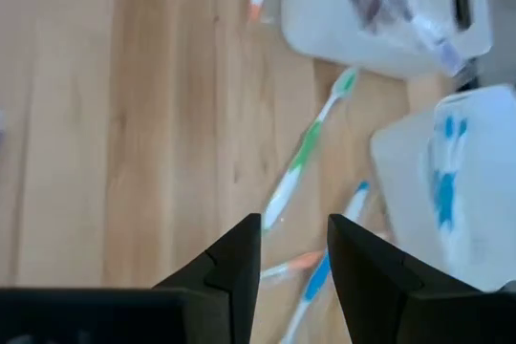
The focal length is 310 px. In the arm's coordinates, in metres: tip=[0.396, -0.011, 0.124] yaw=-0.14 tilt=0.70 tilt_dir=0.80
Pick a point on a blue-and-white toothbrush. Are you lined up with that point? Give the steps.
Blue-and-white toothbrush: at (317, 280)
Spot straight below the gripper: (195, 228)
Gap right in the image ≈ 0.103 m
Gap up in the image ≈ -0.042 m
Image right, in the arm's axes = (cos(yaw), sin(yaw)) = (cos(-0.14), sin(-0.14)) = (0.990, -0.140)
Image up, in the arm's axes = (-sin(yaw), cos(yaw)) = (0.140, 0.990)
Move = gap right × image right + gap up × image up = 0.103 × (0.990, -0.140) + (-0.042) × (0.140, 0.990) = (0.096, -0.056) m
Goal = tip + move = (0.396, -0.011) + (0.096, -0.056) = (0.492, -0.067) m
Distance to move = √(0.096² + (-0.056)²) = 0.111 m
Lined up (within 0.02 m)? 0.111 ≥ 0.02, so no
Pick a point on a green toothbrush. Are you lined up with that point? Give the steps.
Green toothbrush: at (343, 86)
Spot straight below the gripper: (195, 228)
Gap right in the image ≈ 0.140 m
Gap up in the image ≈ 0.141 m
Image right, in the arm's axes = (cos(yaw), sin(yaw)) = (cos(-0.14), sin(-0.14)) = (0.990, -0.140)
Image up, in the arm's axes = (-sin(yaw), cos(yaw)) = (0.140, 0.990)
Move = gap right × image right + gap up × image up = 0.140 × (0.990, -0.140) + 0.141 × (0.140, 0.990) = (0.158, 0.120) m
Goal = tip + move = (0.396, -0.011) + (0.158, 0.120) = (0.554, 0.109) m
Distance to move = √(0.158² + 0.120²) = 0.198 m
Lined up (within 0.02 m)? 0.198 ≥ 0.02, so no
